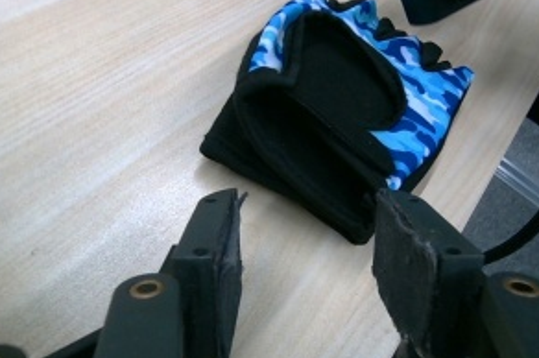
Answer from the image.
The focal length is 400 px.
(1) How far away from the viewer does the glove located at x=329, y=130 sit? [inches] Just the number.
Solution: 5.3
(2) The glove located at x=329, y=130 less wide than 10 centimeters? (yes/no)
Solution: Yes
